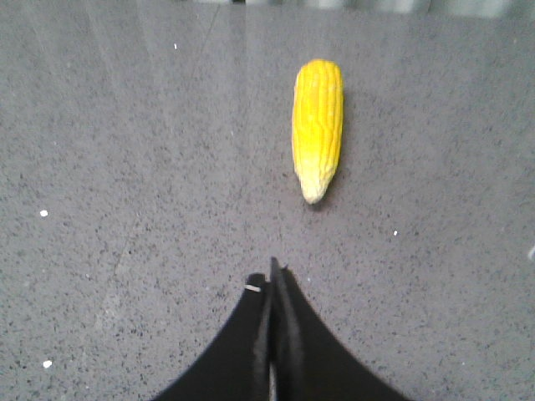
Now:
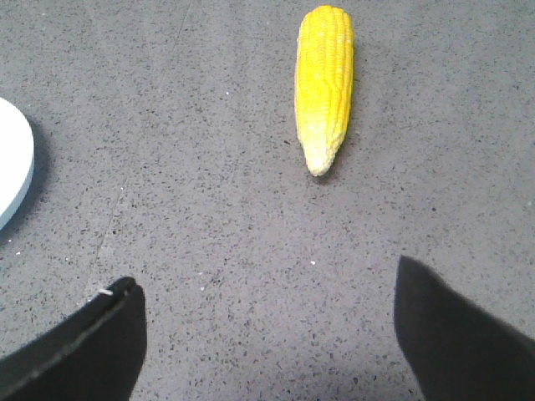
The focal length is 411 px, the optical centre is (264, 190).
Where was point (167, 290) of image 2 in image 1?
[177, 303]
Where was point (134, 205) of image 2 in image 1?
[148, 228]
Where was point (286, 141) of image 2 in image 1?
[284, 174]
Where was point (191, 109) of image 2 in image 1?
[200, 146]
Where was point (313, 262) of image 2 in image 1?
[308, 279]
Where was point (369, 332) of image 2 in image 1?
[360, 340]
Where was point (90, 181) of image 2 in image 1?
[109, 208]
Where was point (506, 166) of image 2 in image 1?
[480, 197]
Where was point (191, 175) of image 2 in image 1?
[200, 202]
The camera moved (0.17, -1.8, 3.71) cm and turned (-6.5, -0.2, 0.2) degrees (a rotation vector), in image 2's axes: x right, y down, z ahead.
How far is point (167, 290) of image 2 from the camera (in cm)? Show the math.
Same point in image 1: (177, 303)
Lens distortion: small
Without the rotation = (177, 303) rotated by (6.5, 0.2, -0.2) degrees = (181, 254)
Shift in y = 254 - 290 = -36 px
Pixels from centre = 254 - 190 = 64 px
Depth = (focal length · move down - pixels from centre · move ahead) / shift = (411 · (-1.8) - 64 · 3.71) / (-36) = (-739.8 - 237.44) / (-36) = -977.24 / (-36) = 27.1 cm
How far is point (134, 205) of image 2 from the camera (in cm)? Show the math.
Same point in image 1: (148, 228)
Lens distortion: small
Without the rotation = (148, 228) rotated by (6.5, 0.2, -0.2) degrees = (150, 182)
Shift in y = 182 - 205 = -23 px
Pixels from centre = 182 - 190 = -8 px
Depth = (focal length · move down - pixels from centre · move ahead) / shift = (411 · (-1.8) - (-8) · 3.71) / (-23) = (-739.8 - (-29.68)) / (-23) = -710.12 / (-23) = 30.9 cm
